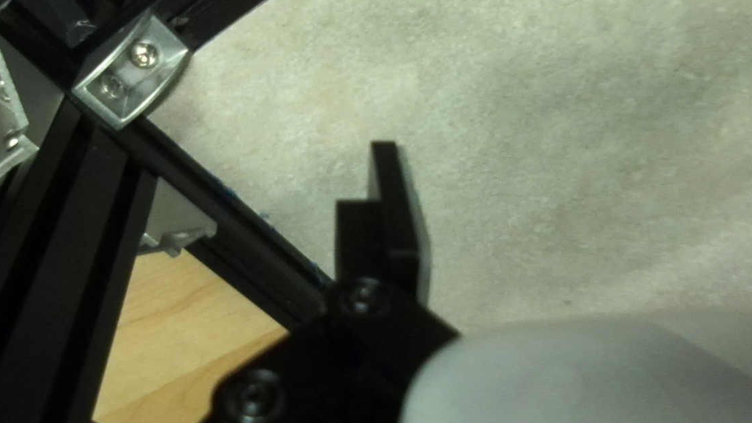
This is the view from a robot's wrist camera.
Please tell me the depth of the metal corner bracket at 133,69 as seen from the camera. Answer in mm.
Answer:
It's roughly 227 millimetres from the lens.
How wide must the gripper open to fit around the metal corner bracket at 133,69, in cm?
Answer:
It measures about 2.0 centimetres.
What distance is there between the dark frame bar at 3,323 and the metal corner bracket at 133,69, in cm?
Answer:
Around 9.2 centimetres, point to point.
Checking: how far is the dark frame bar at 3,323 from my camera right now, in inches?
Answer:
It's 6.4 inches away.
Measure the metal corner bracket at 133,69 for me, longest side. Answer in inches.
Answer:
1.4 inches, roughly.
